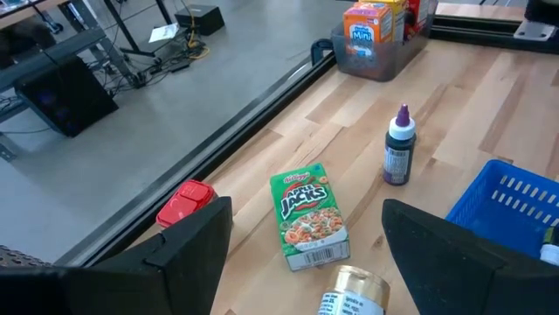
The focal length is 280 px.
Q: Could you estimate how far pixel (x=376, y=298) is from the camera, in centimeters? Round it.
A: 25 cm.
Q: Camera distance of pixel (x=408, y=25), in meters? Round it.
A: 0.54 m.
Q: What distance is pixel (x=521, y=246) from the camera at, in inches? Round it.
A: 12 in.
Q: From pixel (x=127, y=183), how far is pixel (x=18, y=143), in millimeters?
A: 1649 mm.
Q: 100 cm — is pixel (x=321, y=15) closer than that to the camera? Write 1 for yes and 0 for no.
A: 0
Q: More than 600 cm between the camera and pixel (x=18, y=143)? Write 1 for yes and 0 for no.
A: 0
